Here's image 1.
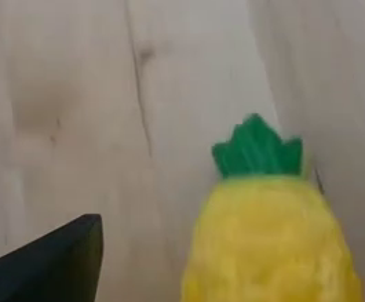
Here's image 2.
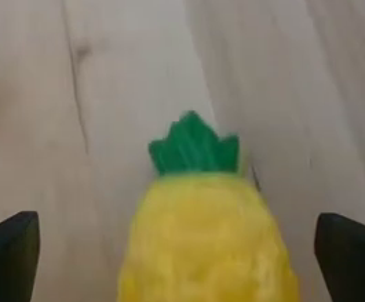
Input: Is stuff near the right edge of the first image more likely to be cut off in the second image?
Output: no
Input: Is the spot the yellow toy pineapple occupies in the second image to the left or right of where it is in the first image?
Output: left
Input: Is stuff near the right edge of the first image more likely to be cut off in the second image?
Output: no
